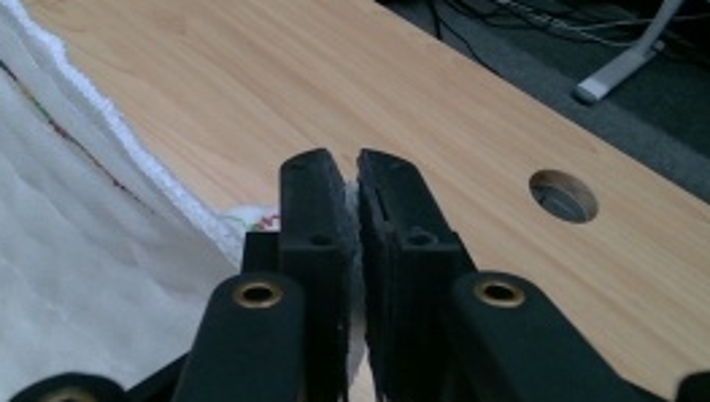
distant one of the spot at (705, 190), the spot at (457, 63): the spot at (705, 190)
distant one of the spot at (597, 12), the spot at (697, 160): the spot at (597, 12)
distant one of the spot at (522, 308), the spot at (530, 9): the spot at (530, 9)
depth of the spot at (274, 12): 0.50 metres
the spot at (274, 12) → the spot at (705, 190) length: 1.45 metres
